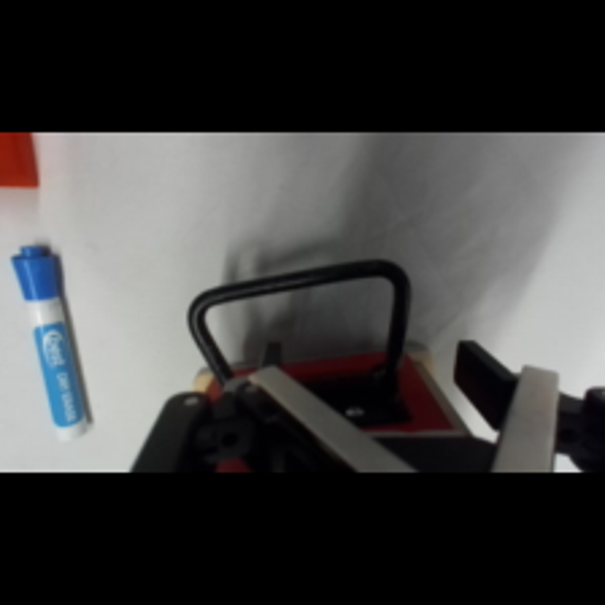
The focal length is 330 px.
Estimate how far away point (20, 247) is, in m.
0.19
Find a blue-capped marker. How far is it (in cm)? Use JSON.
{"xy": [36, 268], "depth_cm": 17.8}
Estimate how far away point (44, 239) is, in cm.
18.6
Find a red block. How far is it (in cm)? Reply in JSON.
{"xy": [17, 160], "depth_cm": 16.4}
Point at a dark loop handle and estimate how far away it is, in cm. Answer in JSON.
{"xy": [401, 293], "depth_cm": 15.3}
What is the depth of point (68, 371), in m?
0.20
